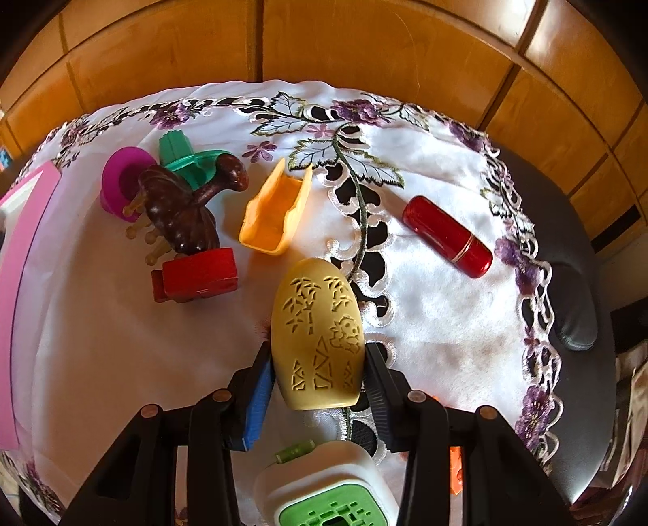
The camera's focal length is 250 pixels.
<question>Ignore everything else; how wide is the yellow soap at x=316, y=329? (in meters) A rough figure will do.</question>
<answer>The breadth of the yellow soap at x=316, y=329 is about 0.04 meters.</answer>
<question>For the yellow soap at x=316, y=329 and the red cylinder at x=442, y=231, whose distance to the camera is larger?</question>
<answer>Checking the yellow soap at x=316, y=329 against the red cylinder at x=442, y=231, the farther from the camera turns out to be the red cylinder.</answer>
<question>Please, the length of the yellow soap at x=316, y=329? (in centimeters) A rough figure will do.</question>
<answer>A ruler laid along the yellow soap at x=316, y=329 would read about 7 centimeters.</answer>
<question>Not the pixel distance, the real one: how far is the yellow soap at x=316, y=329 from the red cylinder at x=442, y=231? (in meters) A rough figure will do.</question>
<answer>A straight line from the yellow soap at x=316, y=329 to the red cylinder at x=442, y=231 would be 0.11 meters long.</answer>
